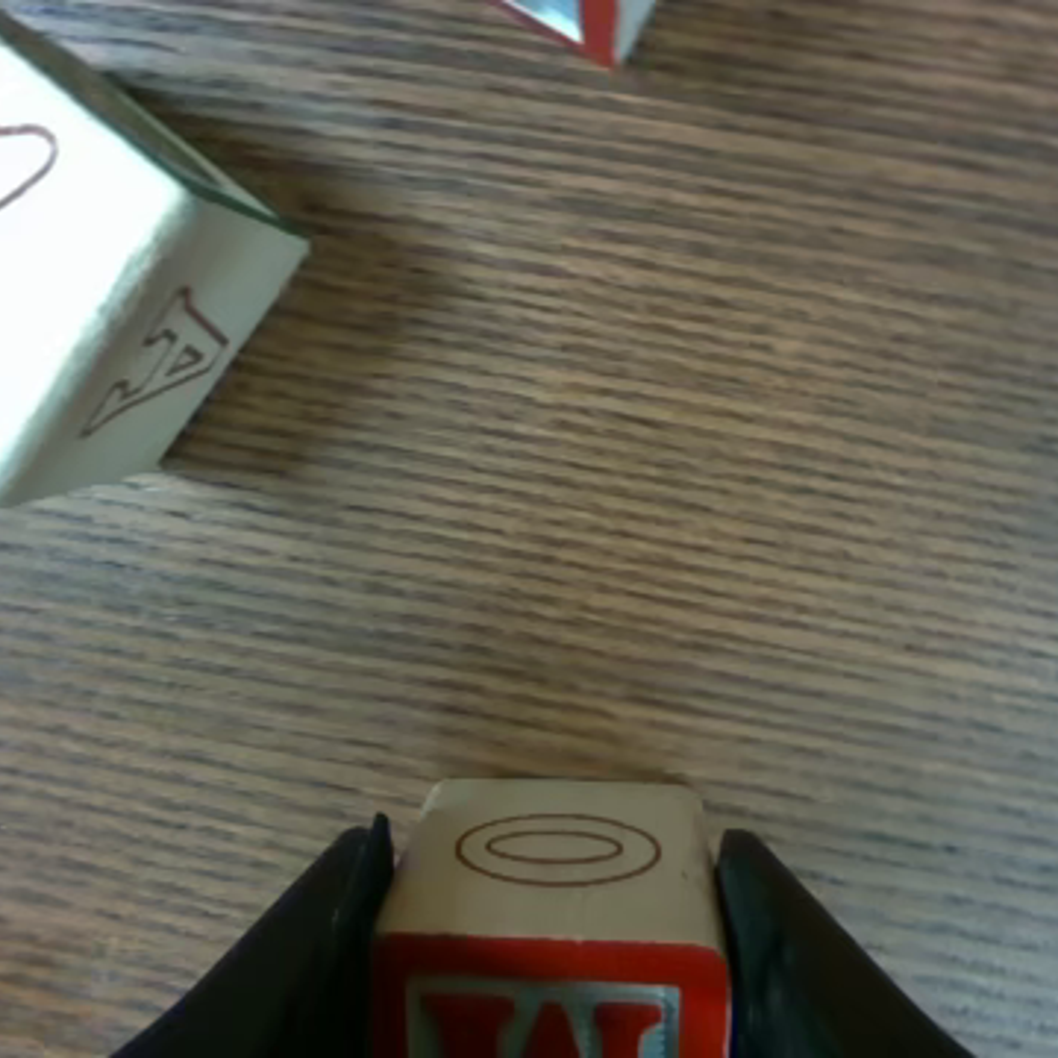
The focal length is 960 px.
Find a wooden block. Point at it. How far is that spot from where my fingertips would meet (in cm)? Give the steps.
Where the fingertips would meet: at (550, 876), depth ≈ 9.5 cm
Wooden block: at (551, 927), depth ≈ 7.5 cm
Forward = object depth - fingertip depth = 7.5 - 9.5 = -2.0 cm
Right of the fingertips ≈ 0.0 cm
Down from the fingertips ≈ -0.3 cm
Straight-line distance = sqrt(forward^2 + right^2 + down^2) = sqrt((-2.0)^2 + 0.0^2 + (-0.3)^2) = 2.0 cm
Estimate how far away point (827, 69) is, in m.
0.09
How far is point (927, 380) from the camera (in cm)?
9.7
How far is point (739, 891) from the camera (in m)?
0.08
